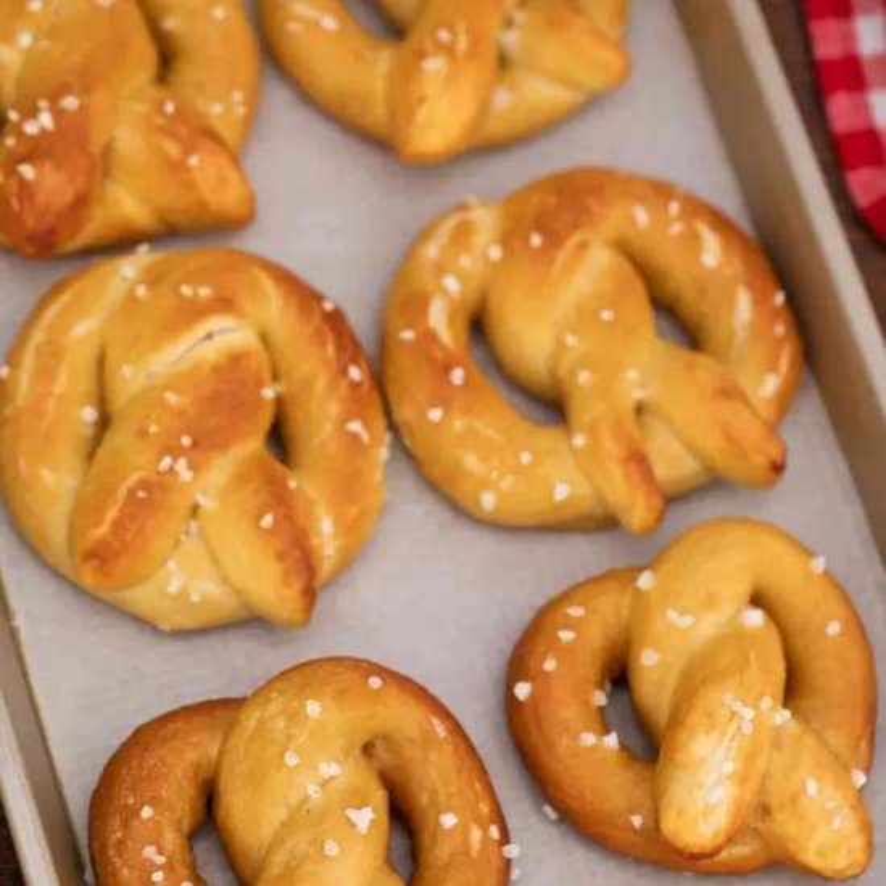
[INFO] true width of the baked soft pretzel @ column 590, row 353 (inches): 4.7
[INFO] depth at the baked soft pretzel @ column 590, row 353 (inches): 30.9
